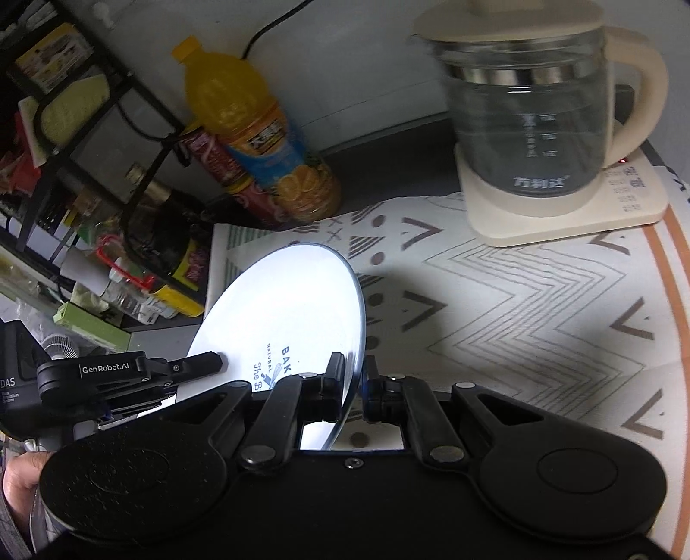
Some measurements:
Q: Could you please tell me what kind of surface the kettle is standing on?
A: A pale patterned mat or cloth
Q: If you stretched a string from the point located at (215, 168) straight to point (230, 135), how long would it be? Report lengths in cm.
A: about 9.0 cm
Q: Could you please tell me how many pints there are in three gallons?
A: There are 24 pints in three gallons.
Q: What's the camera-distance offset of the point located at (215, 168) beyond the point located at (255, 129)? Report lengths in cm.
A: about 7.7 cm
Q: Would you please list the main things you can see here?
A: Glass kettle, white plate, orange drink bottle, cans, shelf rack, patterned mat, black grippers, part of a hand
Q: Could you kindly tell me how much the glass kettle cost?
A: Sorry, the photo can't tell me its price.
